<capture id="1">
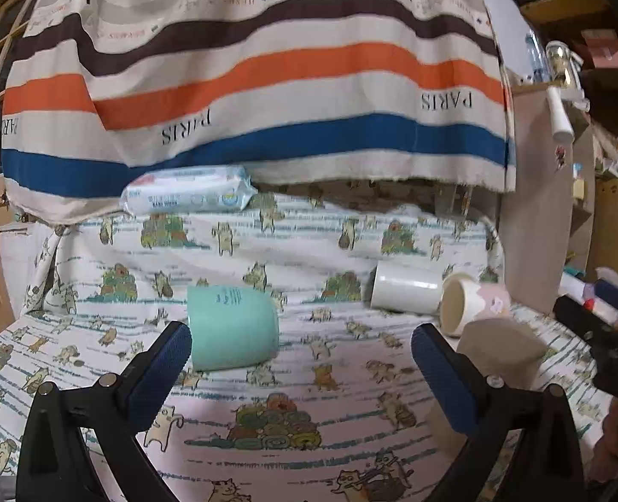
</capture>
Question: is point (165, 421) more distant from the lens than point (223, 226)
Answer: nope

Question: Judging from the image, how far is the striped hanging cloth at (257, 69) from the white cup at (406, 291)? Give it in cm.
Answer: 44.2

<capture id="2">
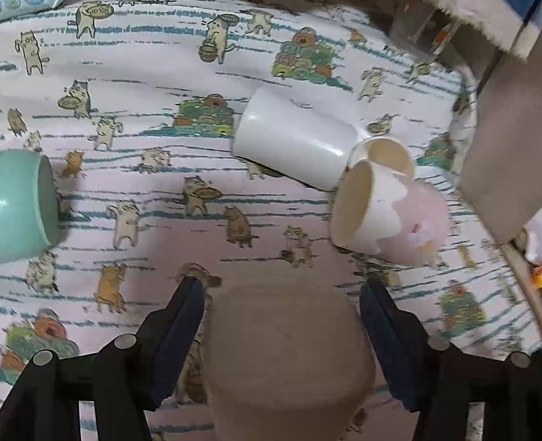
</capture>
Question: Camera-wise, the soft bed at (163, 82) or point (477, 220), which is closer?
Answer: soft bed at (163, 82)

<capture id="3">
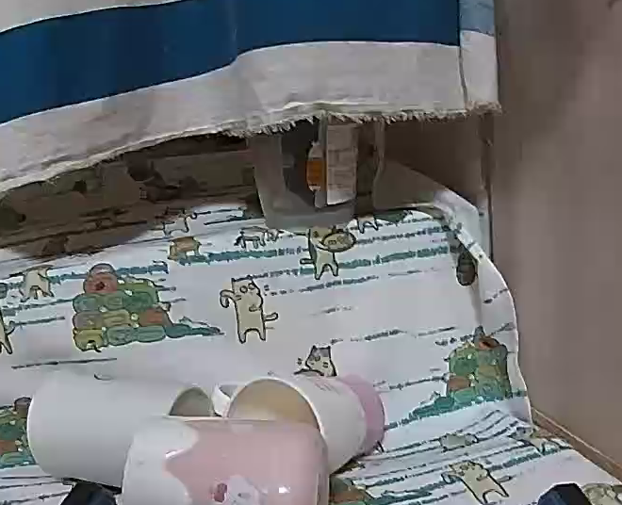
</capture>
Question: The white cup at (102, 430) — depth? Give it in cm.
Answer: 33.6

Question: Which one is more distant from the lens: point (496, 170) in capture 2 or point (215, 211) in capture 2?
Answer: point (496, 170) in capture 2

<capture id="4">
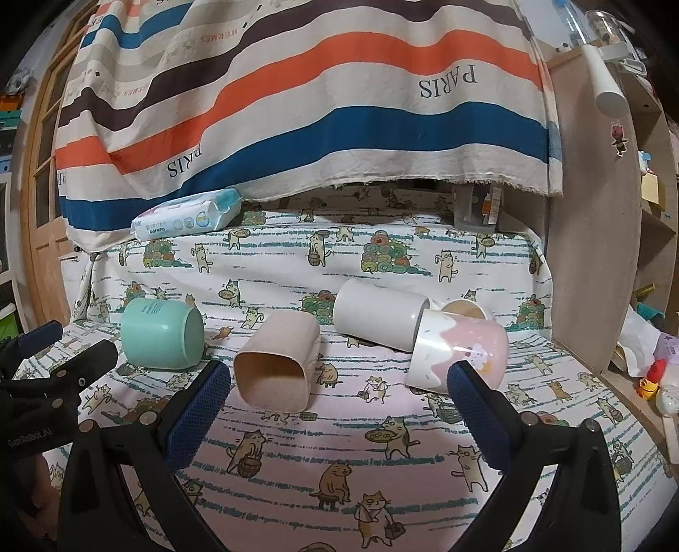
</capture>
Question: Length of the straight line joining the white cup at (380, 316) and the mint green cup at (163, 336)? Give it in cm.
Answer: 25.6

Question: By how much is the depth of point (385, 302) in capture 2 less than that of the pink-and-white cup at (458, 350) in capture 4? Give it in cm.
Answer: 11.4

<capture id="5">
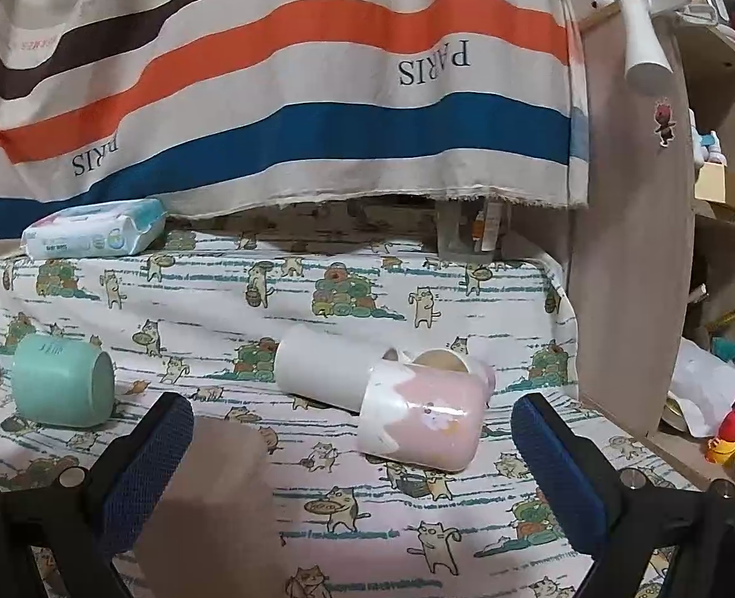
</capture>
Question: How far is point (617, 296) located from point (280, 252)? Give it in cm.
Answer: 41.7

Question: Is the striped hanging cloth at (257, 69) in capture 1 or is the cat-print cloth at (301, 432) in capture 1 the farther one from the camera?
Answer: striped hanging cloth

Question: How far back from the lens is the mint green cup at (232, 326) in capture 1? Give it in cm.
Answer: 22.8

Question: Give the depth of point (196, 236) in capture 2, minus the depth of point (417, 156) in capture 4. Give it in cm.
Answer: -10.1

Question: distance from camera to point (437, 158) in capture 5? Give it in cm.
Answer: 41.8

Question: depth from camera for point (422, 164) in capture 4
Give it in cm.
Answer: 36.3

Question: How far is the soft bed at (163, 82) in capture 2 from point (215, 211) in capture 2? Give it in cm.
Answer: 14.6

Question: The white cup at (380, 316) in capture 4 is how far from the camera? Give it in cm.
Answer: 31.5

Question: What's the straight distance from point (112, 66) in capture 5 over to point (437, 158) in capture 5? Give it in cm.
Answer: 49.5

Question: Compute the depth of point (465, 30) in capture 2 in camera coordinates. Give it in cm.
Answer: 34.0

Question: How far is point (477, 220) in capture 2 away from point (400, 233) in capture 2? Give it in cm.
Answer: 25.7

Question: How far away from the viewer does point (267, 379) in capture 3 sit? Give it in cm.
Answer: 35.8

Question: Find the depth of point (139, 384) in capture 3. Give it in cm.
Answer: 35.4

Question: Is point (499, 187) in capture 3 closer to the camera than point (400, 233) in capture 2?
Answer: nope

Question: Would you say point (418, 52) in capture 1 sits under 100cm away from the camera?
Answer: yep

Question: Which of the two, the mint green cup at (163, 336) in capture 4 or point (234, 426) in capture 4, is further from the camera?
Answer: mint green cup at (163, 336) in capture 4

